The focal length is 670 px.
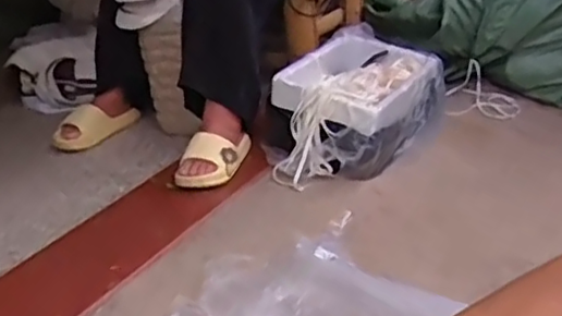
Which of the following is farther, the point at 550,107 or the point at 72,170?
the point at 550,107

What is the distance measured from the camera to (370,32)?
5.283ft

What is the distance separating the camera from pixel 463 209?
1.302m

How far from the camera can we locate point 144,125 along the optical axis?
1.648m

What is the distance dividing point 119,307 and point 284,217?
33.3 centimetres

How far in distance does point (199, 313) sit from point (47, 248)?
343 millimetres

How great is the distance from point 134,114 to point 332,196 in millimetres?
592

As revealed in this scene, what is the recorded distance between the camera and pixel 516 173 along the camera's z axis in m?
1.427

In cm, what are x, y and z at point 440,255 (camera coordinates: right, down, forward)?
(28.6, 17.5, 119.1)

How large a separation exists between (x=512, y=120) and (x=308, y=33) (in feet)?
1.744

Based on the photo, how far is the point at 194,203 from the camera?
1306 millimetres

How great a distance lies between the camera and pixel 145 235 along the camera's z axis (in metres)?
1.222

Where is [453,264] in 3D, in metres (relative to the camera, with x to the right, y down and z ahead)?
(0.304, 0.187, 1.167)

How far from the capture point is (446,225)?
4.116 feet

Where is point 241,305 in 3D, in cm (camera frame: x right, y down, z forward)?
(-6.2, 23.4, 106.0)

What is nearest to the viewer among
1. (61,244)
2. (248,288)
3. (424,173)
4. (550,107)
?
(248,288)

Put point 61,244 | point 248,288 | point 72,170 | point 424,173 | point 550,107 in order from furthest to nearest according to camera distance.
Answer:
point 550,107, point 72,170, point 424,173, point 61,244, point 248,288

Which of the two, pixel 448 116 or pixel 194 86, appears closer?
pixel 194 86

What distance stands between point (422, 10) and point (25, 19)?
1.328 metres

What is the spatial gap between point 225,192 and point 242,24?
0.381m

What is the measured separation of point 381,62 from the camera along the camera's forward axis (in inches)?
60.13

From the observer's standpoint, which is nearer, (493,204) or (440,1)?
(493,204)

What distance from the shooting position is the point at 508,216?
1.271m
